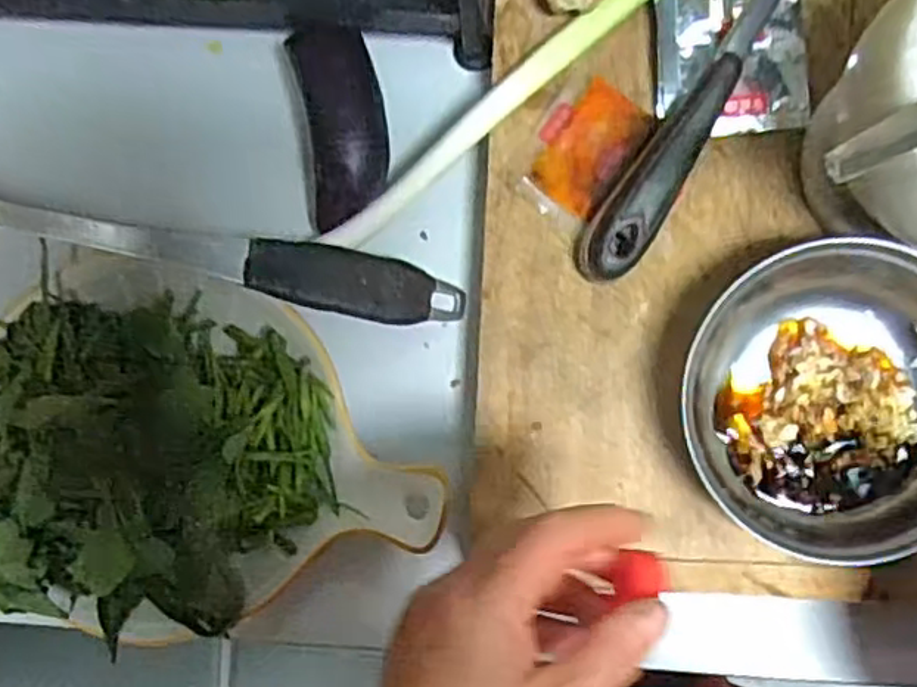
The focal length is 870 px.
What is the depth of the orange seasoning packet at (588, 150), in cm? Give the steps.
Edges: (621, 92), (541, 204)
Actual span ≈ 6.6 cm
Apparent span = √((621 - 541)² + (204 - 92)²) = 138 px
Depth = focal length · actual span / apparent span = 870 · 6.6 / 138 = 41.6 cm
